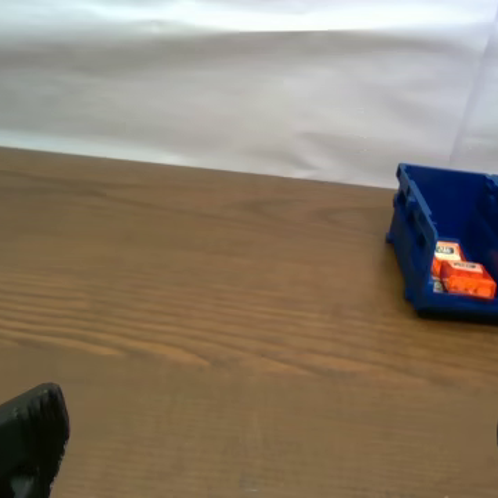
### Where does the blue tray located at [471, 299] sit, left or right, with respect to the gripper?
Right

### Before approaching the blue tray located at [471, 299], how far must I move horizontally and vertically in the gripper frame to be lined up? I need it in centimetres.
Right 14.5 centimetres, down 12.5 centimetres

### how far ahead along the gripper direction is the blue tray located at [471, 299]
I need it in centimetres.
Approximately 24.7 centimetres

